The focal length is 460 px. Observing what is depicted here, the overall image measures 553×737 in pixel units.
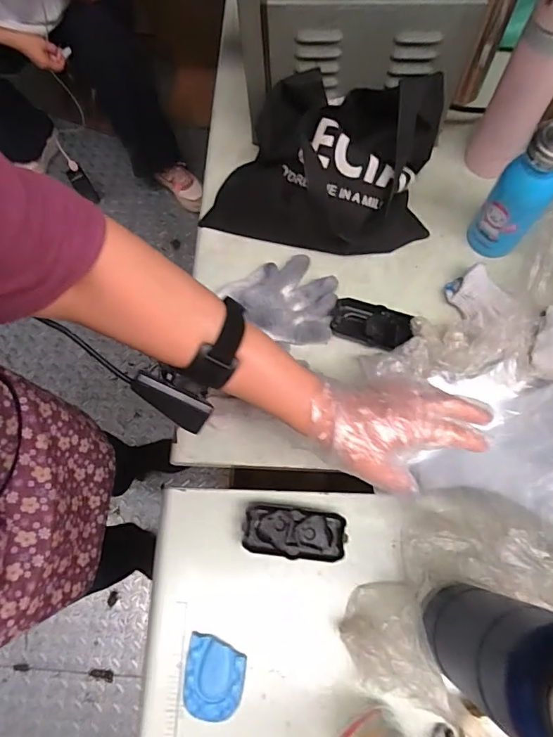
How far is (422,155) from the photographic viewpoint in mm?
616

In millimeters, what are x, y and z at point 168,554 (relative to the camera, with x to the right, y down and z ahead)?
(-123, 212, 520)

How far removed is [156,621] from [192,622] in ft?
0.14

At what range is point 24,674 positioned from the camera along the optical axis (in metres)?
1.16

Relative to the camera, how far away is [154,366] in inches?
57.65

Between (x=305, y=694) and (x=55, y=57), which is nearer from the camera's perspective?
(x=305, y=694)

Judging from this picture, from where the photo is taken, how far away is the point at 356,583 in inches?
19.64

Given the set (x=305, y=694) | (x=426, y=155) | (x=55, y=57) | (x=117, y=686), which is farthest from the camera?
(x=55, y=57)

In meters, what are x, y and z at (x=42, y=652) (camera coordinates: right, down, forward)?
(-0.600, 0.728, 1.170)

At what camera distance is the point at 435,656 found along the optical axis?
44.0cm

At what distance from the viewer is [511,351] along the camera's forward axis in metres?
0.54

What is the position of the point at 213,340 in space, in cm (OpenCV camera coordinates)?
(-4.9, -2.1, 35.2)

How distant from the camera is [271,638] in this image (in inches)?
19.28

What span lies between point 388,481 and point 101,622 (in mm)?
1108

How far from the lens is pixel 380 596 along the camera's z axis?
0.49m

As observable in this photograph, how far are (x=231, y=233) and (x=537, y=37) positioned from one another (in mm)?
418

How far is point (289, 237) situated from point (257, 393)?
32.4 cm

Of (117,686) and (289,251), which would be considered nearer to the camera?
(289,251)

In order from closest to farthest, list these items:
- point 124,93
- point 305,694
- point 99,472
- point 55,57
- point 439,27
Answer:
point 305,694 → point 439,27 → point 99,472 → point 55,57 → point 124,93

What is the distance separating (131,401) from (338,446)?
1.12 meters

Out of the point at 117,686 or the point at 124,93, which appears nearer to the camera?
the point at 117,686

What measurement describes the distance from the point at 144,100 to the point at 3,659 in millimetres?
1737

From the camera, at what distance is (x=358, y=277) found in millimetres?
633
